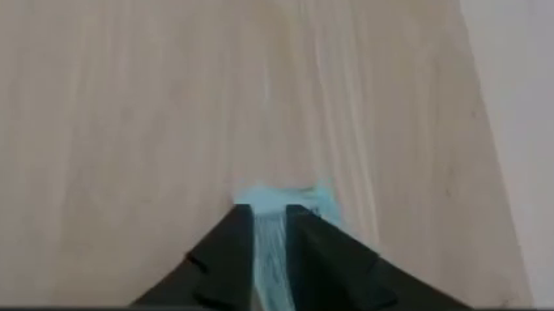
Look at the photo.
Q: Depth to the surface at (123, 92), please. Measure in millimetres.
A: Approx. 129 millimetres
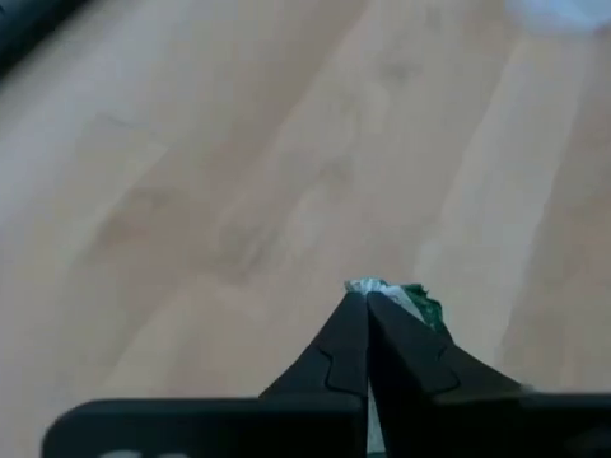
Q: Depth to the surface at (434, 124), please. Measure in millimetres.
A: Approx. 224 millimetres
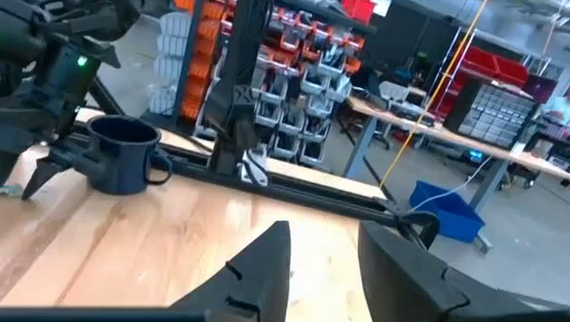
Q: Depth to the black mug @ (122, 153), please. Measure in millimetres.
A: Approx. 486 millimetres
